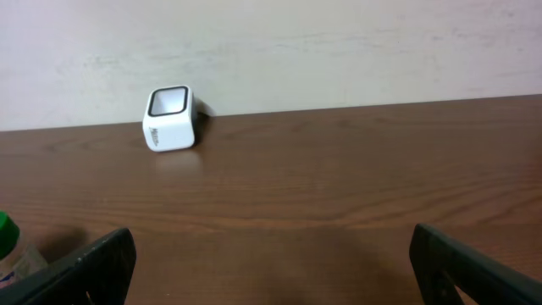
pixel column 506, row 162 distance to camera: 0.375 metres
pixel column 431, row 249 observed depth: 0.085 metres
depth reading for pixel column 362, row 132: 0.489 metres
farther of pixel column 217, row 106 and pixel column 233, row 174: Pixel column 217, row 106
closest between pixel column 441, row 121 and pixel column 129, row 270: Pixel column 129, row 270
